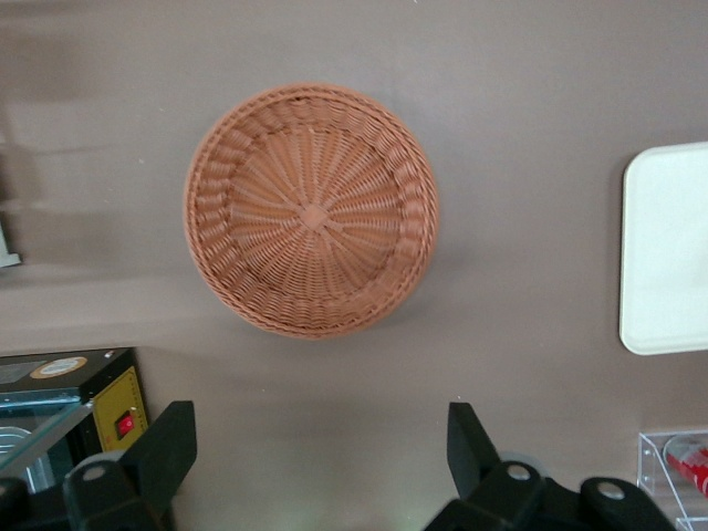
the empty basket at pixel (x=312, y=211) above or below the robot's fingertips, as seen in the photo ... Above.
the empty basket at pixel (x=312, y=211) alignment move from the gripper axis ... 0.041 m to the left / 0.063 m up.
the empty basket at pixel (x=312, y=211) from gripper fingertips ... 0.394 m.
